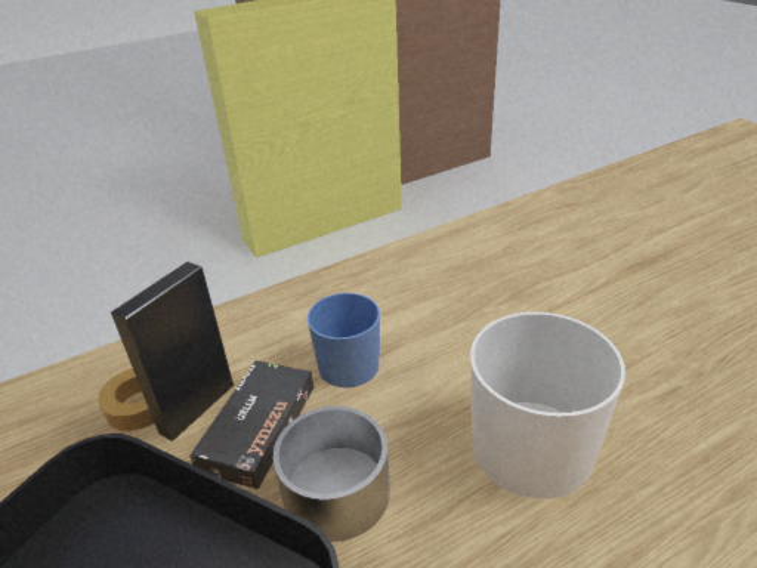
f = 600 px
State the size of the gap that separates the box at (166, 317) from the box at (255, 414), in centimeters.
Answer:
1.7
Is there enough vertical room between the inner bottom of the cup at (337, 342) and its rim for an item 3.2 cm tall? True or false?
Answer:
True.
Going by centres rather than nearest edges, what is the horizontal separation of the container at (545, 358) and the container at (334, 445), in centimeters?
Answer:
15.7
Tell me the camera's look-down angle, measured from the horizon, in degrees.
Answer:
36
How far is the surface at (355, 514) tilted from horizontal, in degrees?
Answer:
90
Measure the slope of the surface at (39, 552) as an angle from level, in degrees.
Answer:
0
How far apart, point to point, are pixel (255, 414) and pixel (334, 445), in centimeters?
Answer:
7.0
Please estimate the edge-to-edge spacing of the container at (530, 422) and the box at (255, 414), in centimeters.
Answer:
14.4
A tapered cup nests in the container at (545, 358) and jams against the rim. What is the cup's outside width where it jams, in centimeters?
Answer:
9.9
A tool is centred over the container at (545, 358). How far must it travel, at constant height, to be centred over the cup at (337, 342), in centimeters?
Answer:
17.9
